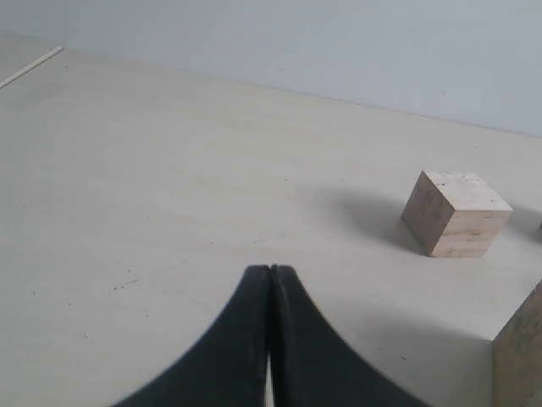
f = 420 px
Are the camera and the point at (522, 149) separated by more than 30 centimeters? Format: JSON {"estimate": true}
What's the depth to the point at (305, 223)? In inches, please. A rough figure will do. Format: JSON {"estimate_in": 16}
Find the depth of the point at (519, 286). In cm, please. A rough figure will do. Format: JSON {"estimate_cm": 37}
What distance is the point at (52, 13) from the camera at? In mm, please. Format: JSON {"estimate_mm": 661}
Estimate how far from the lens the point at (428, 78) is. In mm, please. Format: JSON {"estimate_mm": 637}
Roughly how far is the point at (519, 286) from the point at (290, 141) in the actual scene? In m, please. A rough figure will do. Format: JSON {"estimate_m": 0.29}
